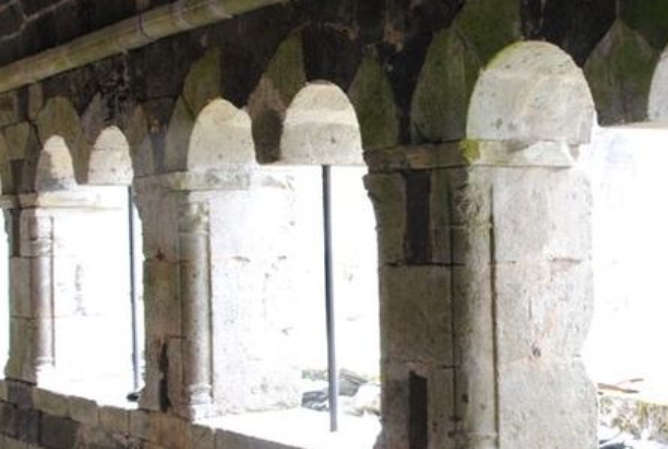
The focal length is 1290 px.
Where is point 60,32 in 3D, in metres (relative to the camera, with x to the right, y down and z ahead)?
(-1.56, -1.11, 7.56)

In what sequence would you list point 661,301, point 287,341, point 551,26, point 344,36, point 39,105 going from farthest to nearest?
point 661,301 > point 39,105 > point 287,341 > point 344,36 > point 551,26

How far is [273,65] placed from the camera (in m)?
5.42

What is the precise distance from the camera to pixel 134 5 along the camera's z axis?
21.8ft

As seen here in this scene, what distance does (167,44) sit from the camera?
6317mm

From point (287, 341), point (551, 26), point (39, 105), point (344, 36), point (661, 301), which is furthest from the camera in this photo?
point (661, 301)

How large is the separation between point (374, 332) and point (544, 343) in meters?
6.83

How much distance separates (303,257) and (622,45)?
652 centimetres

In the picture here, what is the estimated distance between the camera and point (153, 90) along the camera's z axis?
6.47m

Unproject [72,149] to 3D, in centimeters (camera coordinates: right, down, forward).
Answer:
(-149, -43, 754)

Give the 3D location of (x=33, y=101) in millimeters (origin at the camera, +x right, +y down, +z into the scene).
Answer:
(-1820, -753, 8034)

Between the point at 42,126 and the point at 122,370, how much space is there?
5.29 feet

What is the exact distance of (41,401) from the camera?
311 inches

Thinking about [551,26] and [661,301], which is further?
[661,301]

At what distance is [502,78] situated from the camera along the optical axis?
4.28m

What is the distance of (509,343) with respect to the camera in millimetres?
4322

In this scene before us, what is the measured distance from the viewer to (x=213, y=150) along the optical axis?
6.19 meters

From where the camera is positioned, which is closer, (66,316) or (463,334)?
(463,334)

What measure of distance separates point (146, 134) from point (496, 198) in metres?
2.68

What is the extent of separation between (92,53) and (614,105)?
3.92 m

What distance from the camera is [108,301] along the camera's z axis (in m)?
8.39

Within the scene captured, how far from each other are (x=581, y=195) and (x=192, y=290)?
2.36 meters

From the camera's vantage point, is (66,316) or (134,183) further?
(66,316)
